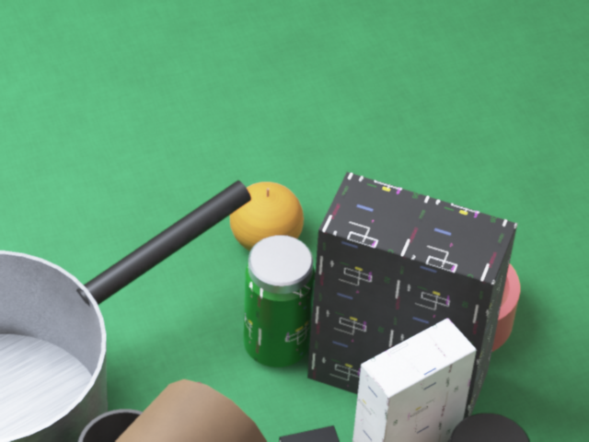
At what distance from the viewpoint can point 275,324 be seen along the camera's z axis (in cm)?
158.6

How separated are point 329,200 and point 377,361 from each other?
14.82 inches

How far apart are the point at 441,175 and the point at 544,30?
0.24 m

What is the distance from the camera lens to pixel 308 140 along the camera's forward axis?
1826 mm

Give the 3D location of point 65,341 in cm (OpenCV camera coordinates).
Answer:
(-20.5, 10.8, 162.8)

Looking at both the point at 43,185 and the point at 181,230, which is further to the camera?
the point at 43,185

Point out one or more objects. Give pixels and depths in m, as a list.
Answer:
- box (403, 278): 1.483 m

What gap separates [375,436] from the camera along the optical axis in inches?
57.37

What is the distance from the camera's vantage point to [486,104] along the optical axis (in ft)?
6.13

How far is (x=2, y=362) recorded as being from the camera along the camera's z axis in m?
1.63

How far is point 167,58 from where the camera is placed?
1895 mm

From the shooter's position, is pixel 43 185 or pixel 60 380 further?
pixel 43 185

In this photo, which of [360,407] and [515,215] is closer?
[360,407]

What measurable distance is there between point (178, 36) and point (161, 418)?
817 millimetres

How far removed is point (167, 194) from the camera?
177.2 centimetres

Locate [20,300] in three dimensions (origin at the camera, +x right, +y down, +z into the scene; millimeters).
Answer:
(-243, 71, 1612)

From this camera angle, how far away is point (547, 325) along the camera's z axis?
1.68 meters

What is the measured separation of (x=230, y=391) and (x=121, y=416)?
0.17m
